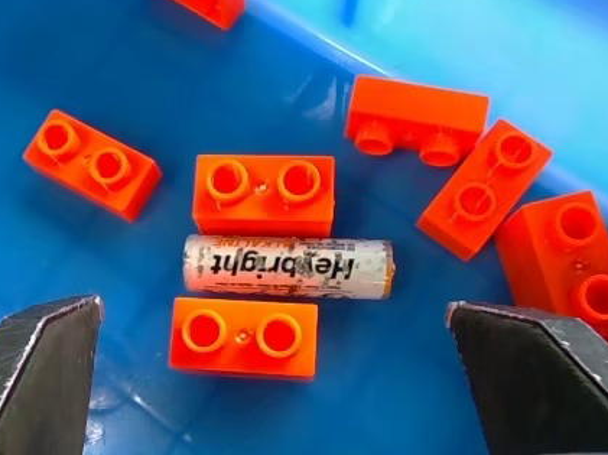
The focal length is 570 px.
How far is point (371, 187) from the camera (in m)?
0.144
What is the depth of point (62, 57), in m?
0.160
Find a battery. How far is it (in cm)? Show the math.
Pixel: (288, 267)
Opposite edges: (183, 264), (393, 270)
Apparent size = √((393 − 183)² + (270 − 264)²) = 210 px
Real size ≈ 4.8 cm
Depth = focal length × real size ÷ apparent size = 570 × 4.8 ÷ 210 = 13.0 cm
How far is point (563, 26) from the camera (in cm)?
14.3
